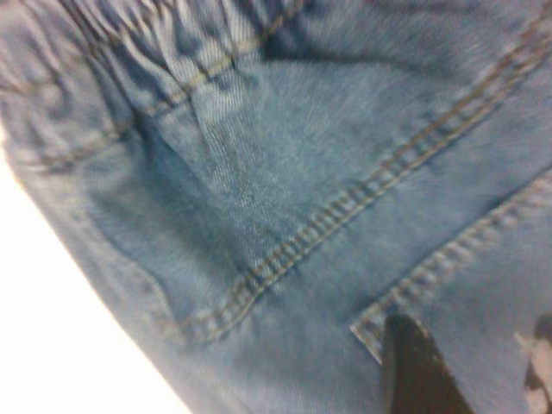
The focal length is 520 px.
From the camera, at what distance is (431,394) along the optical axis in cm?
9.1

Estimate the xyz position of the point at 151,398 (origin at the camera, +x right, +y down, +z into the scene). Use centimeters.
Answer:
(-5.8, 8.9, 25.4)

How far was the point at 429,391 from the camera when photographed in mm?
92

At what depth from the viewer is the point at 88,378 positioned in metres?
0.25

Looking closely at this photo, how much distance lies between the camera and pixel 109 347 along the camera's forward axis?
0.816ft

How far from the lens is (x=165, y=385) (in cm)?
24.9

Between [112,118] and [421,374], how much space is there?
169 mm

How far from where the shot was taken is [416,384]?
0.307 ft

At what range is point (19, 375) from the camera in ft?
0.85

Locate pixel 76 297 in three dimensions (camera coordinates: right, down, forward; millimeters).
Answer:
(-90, 39, 242)

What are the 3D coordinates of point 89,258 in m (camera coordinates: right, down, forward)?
(-0.080, 0.020, 0.230)

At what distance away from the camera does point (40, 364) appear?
256 millimetres

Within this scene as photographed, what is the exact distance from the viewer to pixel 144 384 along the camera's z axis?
252mm

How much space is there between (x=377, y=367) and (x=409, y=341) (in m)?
0.12
